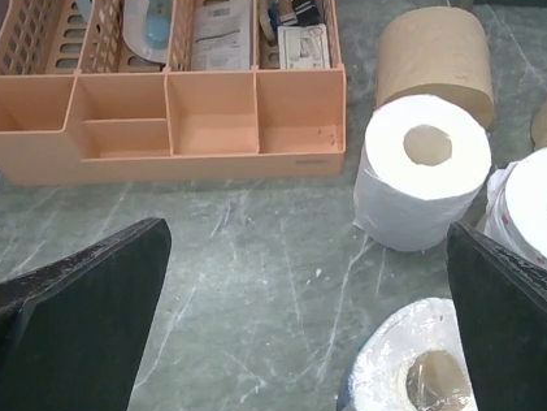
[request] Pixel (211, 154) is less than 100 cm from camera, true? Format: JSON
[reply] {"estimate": true}
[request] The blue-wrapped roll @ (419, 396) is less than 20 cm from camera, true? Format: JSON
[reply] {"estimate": false}
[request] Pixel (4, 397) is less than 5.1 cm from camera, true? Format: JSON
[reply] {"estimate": false}
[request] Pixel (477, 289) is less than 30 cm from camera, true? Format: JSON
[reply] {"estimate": true}
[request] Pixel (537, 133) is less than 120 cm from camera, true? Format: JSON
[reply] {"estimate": true}
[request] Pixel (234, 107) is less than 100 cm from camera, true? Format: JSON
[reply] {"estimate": true}
